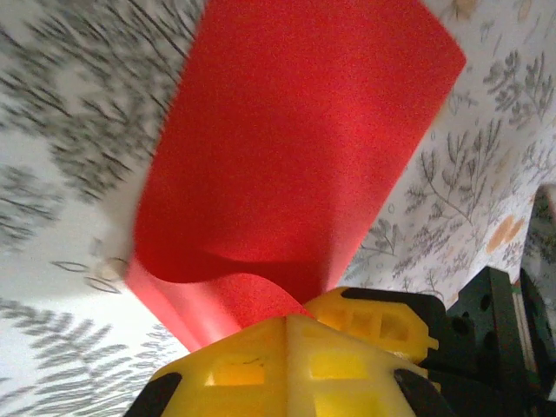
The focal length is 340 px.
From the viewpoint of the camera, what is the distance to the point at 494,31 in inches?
5.48

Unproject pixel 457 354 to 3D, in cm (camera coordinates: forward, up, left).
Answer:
(11.4, -4.9, -6.0)

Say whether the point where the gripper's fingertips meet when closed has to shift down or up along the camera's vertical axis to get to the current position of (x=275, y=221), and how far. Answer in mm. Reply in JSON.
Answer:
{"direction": "up", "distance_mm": 30}

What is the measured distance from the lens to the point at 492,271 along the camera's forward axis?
5.22 inches

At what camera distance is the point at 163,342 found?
11.0 centimetres

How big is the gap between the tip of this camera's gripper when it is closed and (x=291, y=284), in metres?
0.04

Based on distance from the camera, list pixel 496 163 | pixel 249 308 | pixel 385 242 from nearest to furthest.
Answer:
pixel 249 308 → pixel 385 242 → pixel 496 163

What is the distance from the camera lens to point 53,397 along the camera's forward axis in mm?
94

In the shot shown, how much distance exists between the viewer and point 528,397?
104 millimetres

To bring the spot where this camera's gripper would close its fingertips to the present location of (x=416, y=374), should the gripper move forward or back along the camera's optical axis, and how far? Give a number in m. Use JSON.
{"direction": "back", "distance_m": 0.033}

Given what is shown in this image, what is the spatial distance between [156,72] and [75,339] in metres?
0.07

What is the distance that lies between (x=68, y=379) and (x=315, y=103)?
0.344ft

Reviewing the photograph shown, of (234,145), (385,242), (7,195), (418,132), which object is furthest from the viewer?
(385,242)

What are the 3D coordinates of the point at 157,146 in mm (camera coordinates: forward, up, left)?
(78, 14, 28)

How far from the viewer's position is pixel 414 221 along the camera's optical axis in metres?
0.18

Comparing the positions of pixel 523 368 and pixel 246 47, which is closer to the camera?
pixel 246 47

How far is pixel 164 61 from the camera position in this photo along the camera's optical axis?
0.07 meters

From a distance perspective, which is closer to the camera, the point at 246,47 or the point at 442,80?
the point at 246,47

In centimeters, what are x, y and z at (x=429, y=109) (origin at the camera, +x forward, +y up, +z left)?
(13.6, 4.0, -6.0)

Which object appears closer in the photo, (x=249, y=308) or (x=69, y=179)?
(x=69, y=179)

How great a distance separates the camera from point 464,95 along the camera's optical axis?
0.15 m

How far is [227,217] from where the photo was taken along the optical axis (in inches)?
3.92

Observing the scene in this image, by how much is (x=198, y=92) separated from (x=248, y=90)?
13mm

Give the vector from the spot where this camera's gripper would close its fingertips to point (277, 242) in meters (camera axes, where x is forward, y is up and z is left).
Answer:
(0.023, 0.023, 0.003)

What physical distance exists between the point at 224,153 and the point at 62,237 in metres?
0.04

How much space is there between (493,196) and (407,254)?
0.10 m

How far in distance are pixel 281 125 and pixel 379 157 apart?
0.162 feet
